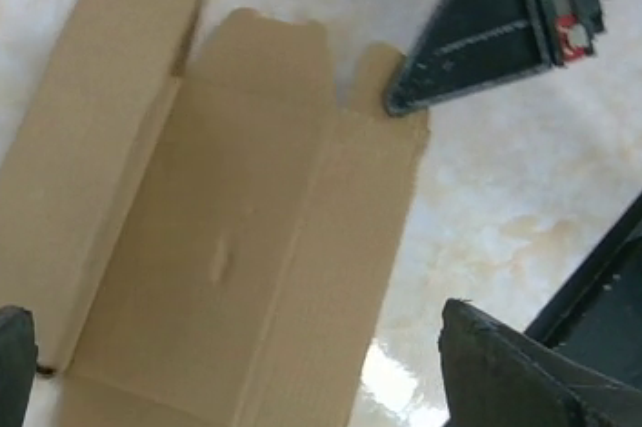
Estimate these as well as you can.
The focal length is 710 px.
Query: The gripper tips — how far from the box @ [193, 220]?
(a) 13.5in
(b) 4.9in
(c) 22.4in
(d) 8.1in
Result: d
